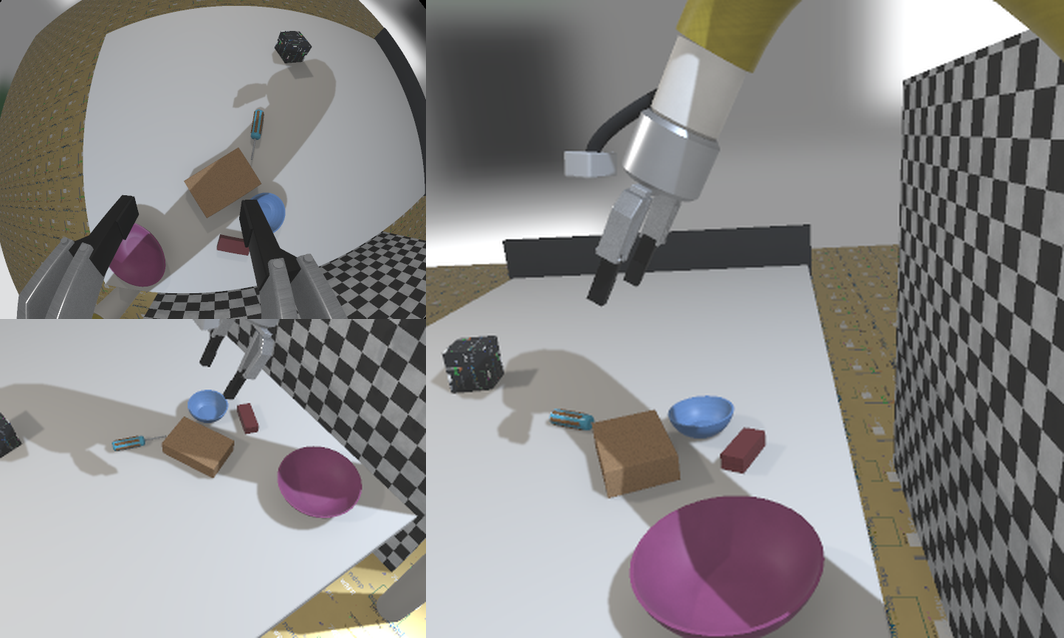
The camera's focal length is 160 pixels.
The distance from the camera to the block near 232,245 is 287 millimetres.
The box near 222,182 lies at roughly 293 millimetres from the camera.
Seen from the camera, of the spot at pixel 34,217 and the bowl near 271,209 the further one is the spot at pixel 34,217.
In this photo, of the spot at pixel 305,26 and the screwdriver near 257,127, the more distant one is the spot at pixel 305,26.
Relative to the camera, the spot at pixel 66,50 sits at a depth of 1276 millimetres.
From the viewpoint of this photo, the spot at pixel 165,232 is 313 millimetres away.
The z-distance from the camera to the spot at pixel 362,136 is 334 millimetres.
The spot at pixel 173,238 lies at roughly 311 millimetres from the camera.
